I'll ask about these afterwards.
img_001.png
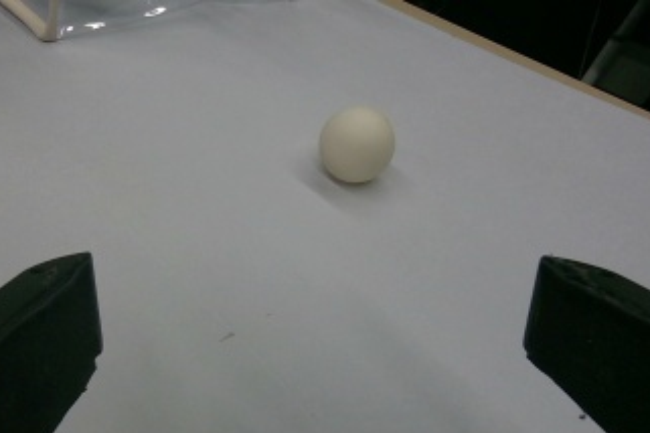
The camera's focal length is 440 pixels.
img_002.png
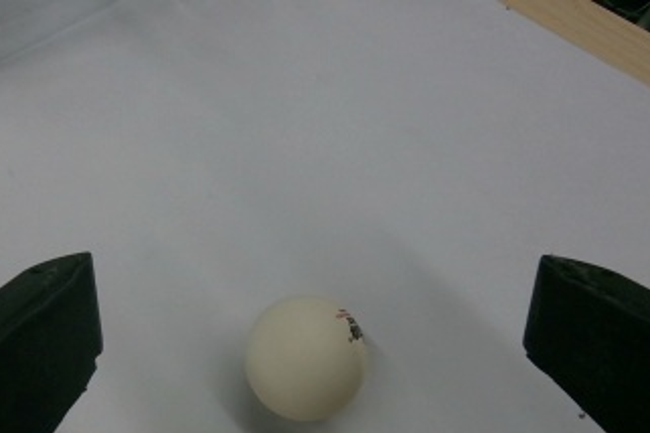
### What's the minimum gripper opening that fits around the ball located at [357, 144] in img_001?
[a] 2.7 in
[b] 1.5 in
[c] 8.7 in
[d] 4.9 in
b

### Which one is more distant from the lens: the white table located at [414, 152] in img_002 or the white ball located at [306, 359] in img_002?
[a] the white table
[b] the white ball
a

